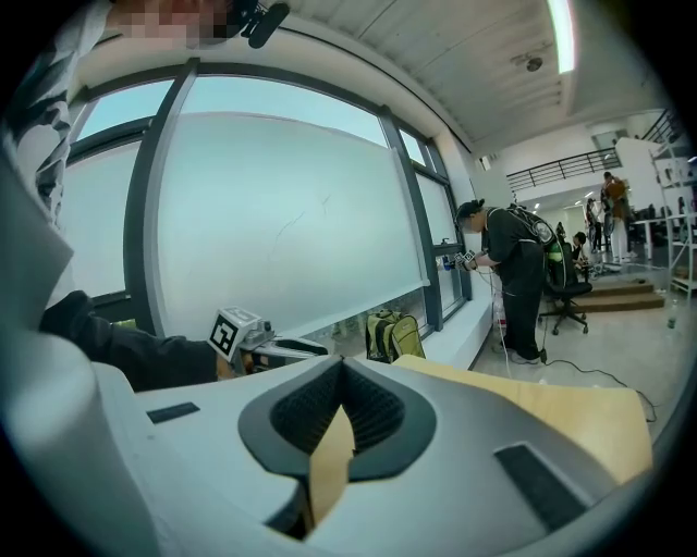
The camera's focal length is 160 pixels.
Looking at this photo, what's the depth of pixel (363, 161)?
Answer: Close to 103.5 centimetres.
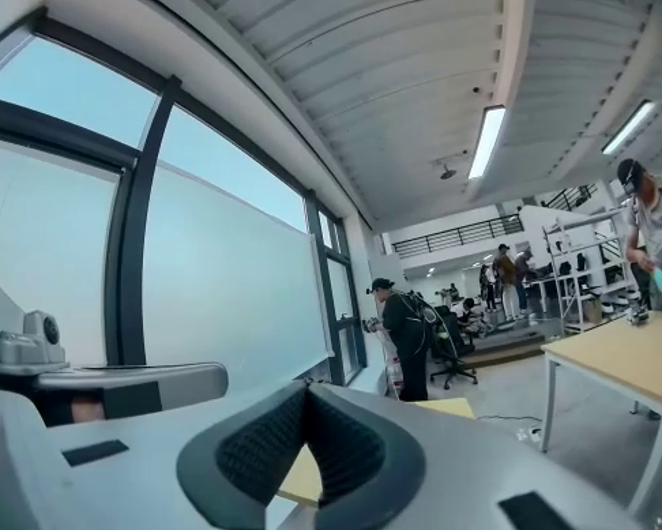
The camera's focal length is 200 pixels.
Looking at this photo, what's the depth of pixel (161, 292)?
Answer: Close to 67.7 centimetres.
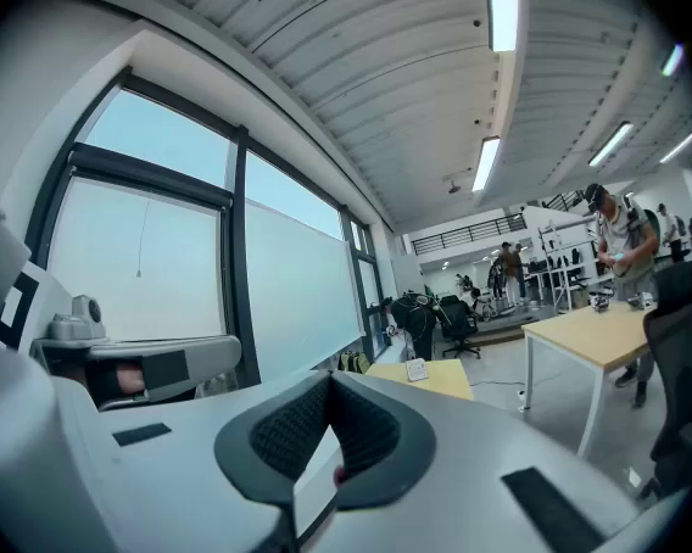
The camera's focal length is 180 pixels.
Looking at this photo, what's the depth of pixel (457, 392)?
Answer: Close to 72.7 centimetres.
